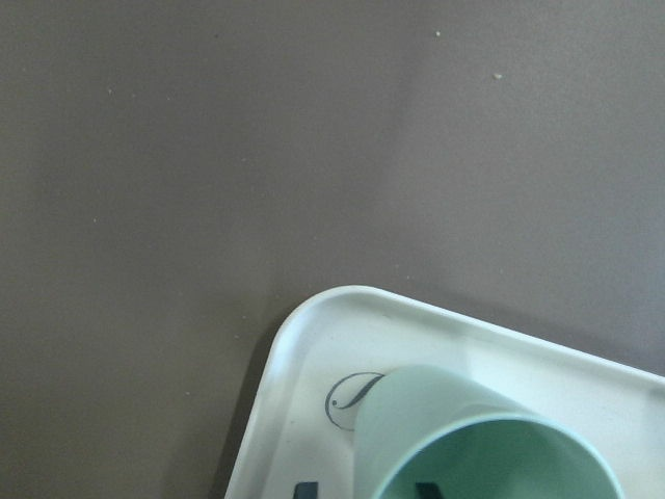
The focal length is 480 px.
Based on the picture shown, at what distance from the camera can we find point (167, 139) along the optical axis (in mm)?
199

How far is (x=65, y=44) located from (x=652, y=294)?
0.275m

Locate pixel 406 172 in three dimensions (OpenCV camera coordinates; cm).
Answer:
(3.2, -3.4, 20.8)

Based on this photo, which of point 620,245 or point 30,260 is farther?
point 620,245

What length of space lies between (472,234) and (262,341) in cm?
10.2

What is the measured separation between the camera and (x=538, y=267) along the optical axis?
21.5cm

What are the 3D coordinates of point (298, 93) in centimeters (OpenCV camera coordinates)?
(-1.4, -6.6, 20.2)

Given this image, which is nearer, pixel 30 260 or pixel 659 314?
pixel 30 260

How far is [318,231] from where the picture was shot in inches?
8.11

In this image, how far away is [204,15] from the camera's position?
196 millimetres

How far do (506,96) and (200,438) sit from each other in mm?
198

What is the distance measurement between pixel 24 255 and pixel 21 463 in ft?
0.288

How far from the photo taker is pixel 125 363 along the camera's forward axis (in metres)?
0.203

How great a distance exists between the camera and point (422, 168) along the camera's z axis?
20.8 centimetres

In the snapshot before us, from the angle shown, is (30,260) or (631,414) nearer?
(30,260)

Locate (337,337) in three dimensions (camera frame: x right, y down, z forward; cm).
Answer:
(0.2, 3.7, 20.7)

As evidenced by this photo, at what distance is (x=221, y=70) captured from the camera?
0.652 ft

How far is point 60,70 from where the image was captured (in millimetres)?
194

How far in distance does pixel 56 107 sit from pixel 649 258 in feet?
0.868

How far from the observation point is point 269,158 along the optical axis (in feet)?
0.665

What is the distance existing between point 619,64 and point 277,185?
16.0cm
